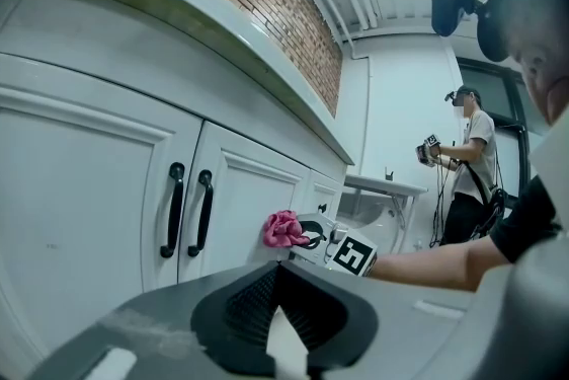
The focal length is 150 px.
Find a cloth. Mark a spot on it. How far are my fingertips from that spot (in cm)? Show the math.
Where the fingertips would meet: at (284, 252), depth: about 11.0 cm
Cloth: at (282, 230), depth: about 29.3 cm
Ahead = object depth - fingertip depth = 29.3 - 11.0 = 18.3 cm
Right of the fingertips: about 1.0 cm
Down from the fingertips: about 4.2 cm
Straight-line distance = sqrt(ahead^2 + right^2 + down^2) = sqrt(18.3^2 + 1.0^2 + 4.2^2) = 18.8 cm
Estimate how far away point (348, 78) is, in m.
1.53
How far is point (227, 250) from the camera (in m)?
0.24
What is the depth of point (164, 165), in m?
0.15
